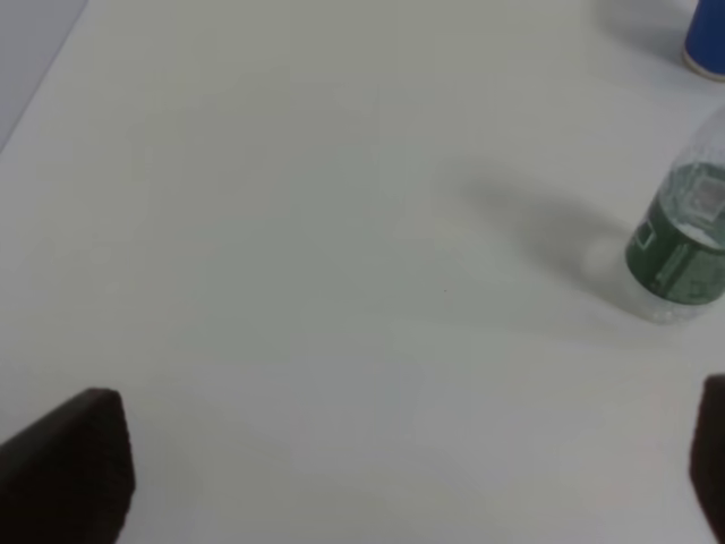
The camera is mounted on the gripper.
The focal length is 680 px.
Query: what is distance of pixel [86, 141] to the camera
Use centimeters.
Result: 43.4cm
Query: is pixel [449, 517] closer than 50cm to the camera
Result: yes
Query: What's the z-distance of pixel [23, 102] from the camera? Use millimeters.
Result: 455mm
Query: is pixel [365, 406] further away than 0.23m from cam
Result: yes
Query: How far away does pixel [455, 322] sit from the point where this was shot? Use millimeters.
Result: 363mm
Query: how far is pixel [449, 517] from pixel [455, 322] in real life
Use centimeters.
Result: 10.3cm
